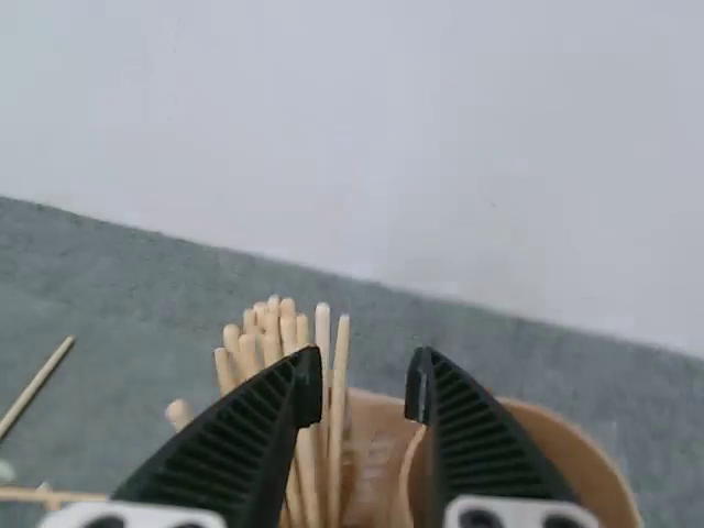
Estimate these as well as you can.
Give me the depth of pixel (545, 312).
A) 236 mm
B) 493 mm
B)
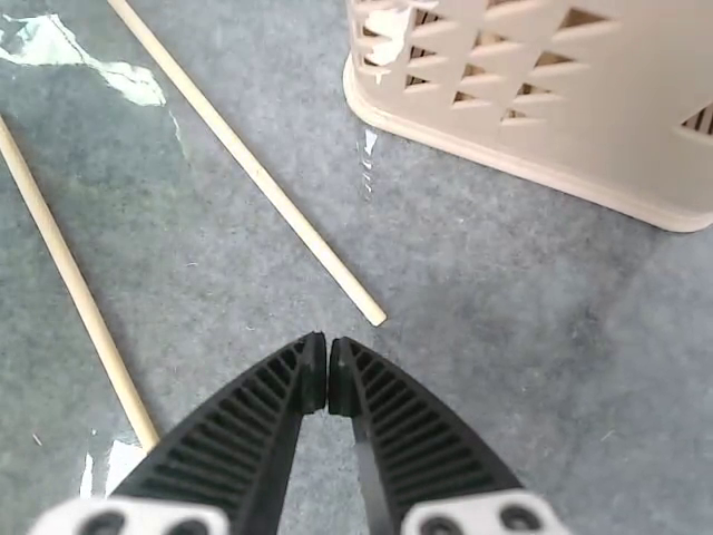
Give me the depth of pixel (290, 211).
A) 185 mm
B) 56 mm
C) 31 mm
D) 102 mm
A)
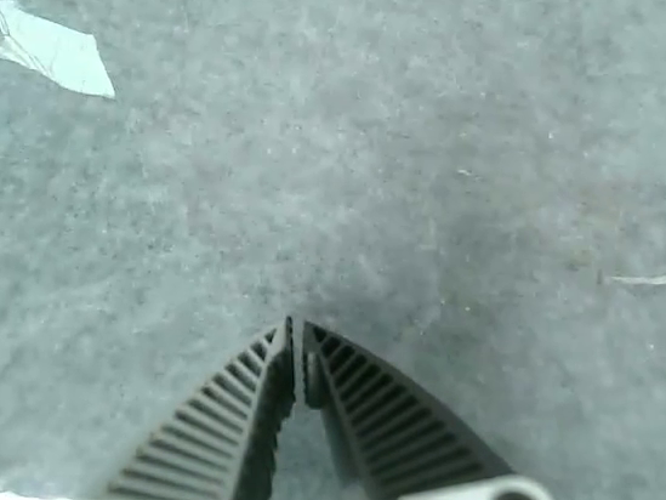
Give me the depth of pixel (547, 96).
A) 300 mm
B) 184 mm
B)
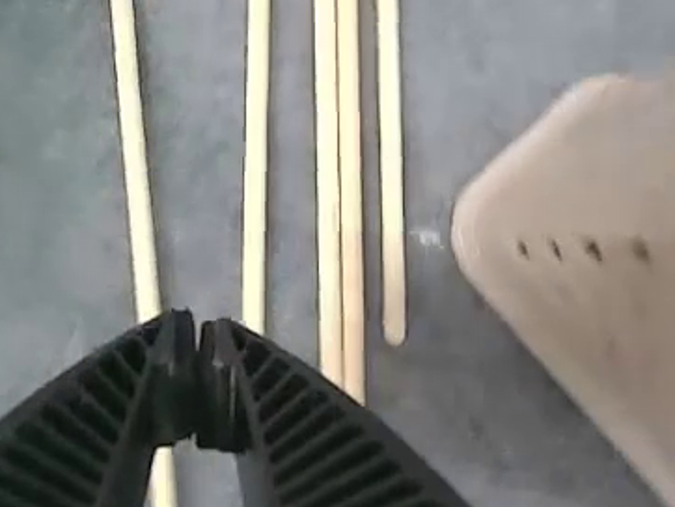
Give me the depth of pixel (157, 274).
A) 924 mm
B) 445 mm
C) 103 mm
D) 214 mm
D)
